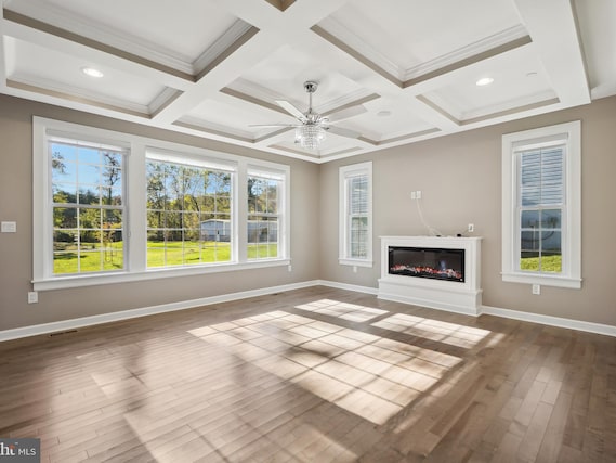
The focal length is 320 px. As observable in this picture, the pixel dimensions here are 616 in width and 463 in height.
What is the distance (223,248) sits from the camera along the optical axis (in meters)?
5.67

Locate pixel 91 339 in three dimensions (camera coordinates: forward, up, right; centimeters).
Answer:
(364, -123, -245)

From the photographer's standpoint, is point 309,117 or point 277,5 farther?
point 309,117

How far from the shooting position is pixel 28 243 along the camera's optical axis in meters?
3.78

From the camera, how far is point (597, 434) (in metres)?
1.95

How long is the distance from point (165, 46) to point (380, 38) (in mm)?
1925

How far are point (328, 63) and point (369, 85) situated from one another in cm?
61

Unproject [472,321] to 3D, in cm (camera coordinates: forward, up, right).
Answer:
(432, -122, 224)

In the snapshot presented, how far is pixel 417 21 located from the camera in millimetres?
2550

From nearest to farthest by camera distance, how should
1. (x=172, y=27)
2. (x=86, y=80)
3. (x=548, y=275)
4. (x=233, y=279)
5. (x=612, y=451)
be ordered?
(x=612, y=451), (x=172, y=27), (x=86, y=80), (x=548, y=275), (x=233, y=279)

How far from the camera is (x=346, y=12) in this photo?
7.98ft

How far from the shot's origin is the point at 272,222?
6.45 m

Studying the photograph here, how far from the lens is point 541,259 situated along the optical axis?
14.2 feet

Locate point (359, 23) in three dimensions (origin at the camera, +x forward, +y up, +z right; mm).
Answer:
(2560, 1668, 418)

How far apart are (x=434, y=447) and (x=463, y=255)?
3468 millimetres

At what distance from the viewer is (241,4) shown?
7.00ft

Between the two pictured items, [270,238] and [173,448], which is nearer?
[173,448]

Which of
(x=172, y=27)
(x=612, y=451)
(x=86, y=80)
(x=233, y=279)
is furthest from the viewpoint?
(x=233, y=279)

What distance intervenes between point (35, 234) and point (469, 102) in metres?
5.63

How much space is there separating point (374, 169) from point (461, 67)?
3206 mm

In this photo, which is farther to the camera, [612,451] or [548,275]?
[548,275]

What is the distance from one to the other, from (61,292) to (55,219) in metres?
0.91

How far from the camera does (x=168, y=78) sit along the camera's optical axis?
317cm
